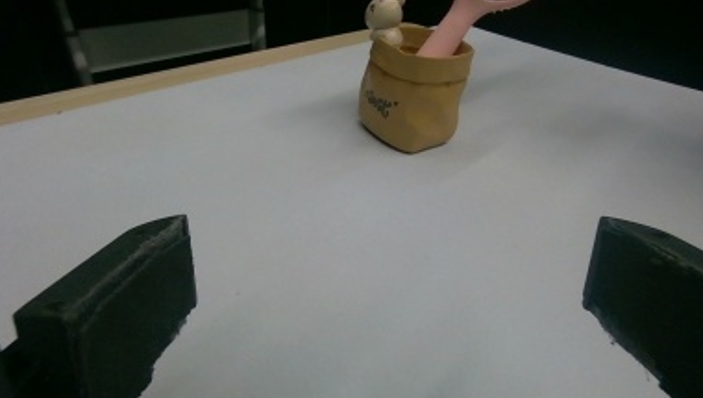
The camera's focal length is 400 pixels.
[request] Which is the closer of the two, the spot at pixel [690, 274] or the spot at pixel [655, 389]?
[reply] spot at pixel [690, 274]
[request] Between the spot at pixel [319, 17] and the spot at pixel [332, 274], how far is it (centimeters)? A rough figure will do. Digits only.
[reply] 191
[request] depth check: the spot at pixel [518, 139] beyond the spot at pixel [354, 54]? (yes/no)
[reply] no
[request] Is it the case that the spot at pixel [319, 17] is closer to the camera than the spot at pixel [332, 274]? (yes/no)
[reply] no
